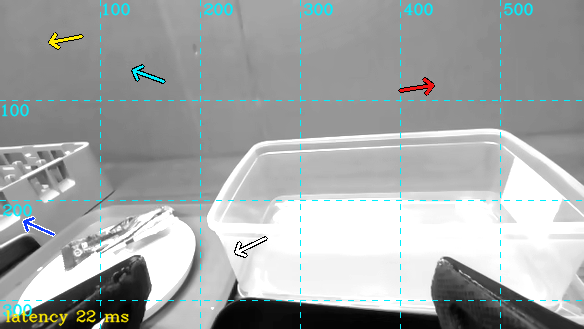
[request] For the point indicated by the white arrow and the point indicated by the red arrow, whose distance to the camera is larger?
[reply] the point indicated by the red arrow
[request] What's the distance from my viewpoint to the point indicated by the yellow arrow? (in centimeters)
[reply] about 60.1 centimeters
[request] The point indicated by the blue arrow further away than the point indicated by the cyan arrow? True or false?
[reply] false
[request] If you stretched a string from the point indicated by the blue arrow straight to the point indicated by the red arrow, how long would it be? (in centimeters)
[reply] about 69.2 centimeters
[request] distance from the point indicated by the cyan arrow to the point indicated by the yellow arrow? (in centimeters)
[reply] about 18.1 centimeters
